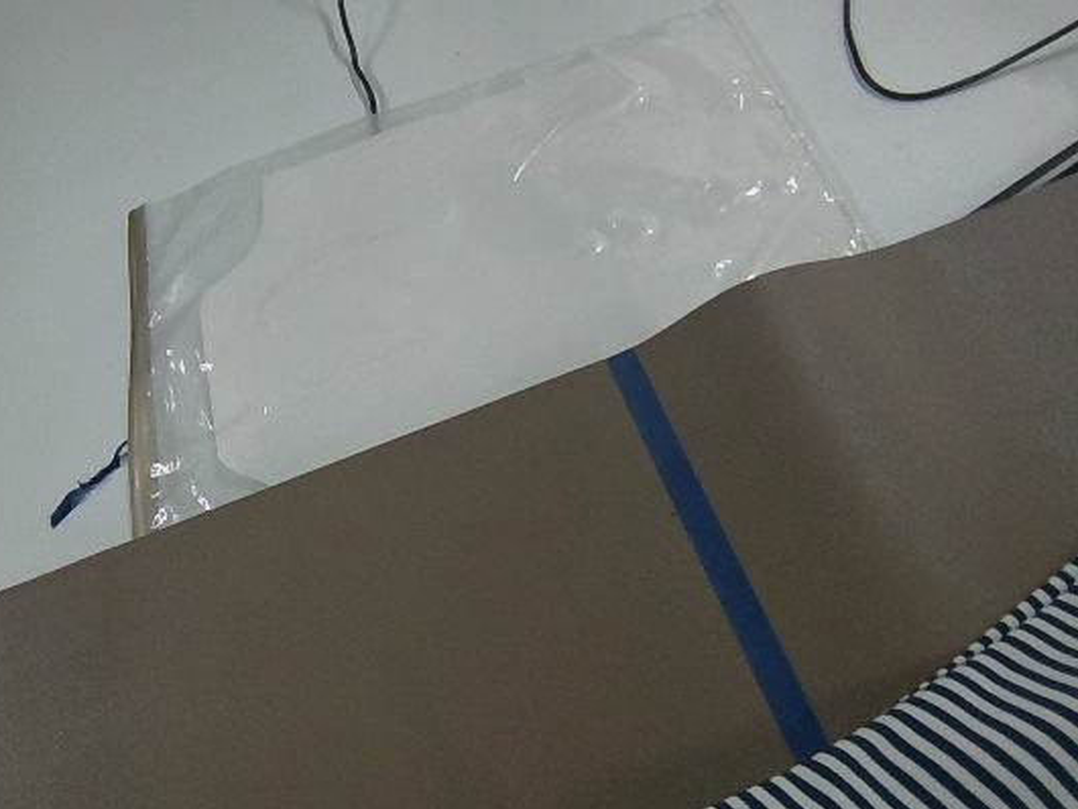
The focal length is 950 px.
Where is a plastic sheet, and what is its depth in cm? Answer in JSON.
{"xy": [358, 285], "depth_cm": 50.4}
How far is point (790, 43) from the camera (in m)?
0.521
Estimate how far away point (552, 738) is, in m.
0.268
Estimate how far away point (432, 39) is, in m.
0.587
